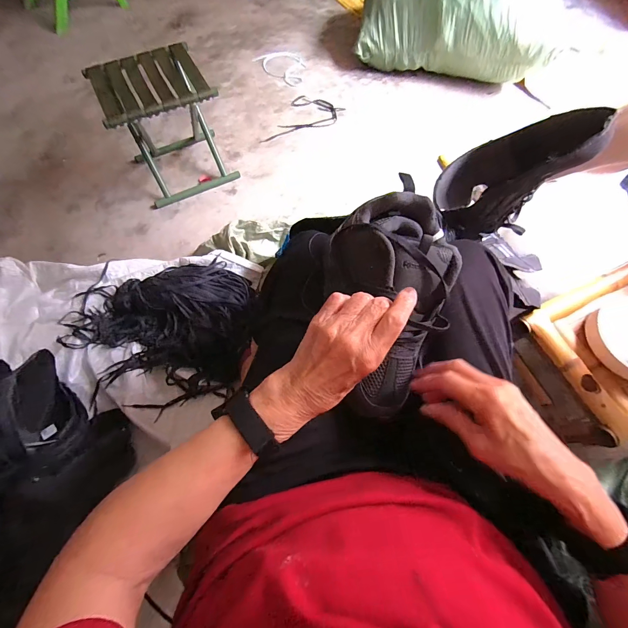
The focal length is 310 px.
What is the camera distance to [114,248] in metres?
1.012

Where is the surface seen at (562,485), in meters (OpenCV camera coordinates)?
(0.194, 0.134, 0.244)

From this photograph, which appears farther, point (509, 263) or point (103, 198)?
point (103, 198)

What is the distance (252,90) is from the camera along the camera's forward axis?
4.437 feet

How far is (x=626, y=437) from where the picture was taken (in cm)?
54.0

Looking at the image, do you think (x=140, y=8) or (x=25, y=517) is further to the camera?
(x=140, y=8)

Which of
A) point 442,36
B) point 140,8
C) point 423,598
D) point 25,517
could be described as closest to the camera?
point 423,598

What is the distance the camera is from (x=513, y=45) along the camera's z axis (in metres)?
1.150

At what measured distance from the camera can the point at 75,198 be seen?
1078mm

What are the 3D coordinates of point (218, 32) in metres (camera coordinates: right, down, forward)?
(-0.469, -1.388, 1.542)

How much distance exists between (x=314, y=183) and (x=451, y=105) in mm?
744

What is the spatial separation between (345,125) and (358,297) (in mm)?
1235

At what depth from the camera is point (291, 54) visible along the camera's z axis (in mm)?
1461

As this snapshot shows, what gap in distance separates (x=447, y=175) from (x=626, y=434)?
0.542 metres

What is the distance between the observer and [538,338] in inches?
24.05

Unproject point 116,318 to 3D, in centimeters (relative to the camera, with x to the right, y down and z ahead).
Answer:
(-53.1, 1.2, 84.1)

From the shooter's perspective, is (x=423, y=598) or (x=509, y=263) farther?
(x=509, y=263)

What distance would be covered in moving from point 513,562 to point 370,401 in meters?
0.177

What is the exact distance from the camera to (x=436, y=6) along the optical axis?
1138 mm

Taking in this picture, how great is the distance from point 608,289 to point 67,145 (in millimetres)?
1848

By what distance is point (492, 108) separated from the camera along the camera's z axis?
134.1cm

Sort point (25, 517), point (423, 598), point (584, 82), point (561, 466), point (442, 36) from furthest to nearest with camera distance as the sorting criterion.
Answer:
point (584, 82)
point (442, 36)
point (25, 517)
point (561, 466)
point (423, 598)

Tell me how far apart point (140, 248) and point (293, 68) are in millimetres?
1088
